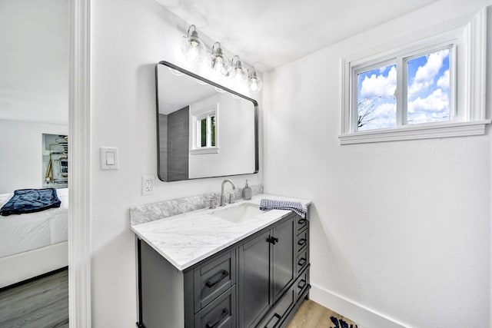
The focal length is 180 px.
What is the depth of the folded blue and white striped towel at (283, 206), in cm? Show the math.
Endpoints: (259, 202), (306, 211)
Physical size ≈ 39.9 cm
Size in pixels = √((306 − 259)² + (211 − 202)²) = 48 px
Depth = focal length × physical size / size in pixels = 180 × 39.9 / 48 = 149.6 cm
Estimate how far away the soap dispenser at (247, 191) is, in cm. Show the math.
Endpoints: (246, 179), (247, 200)
Physical size ≈ 20.2 cm
Size in pixels = √((247 − 246)² + (200 − 179)²) = 21 px
Depth = focal length × physical size / size in pixels = 180 × 20.2 / 21 = 173.1 cm
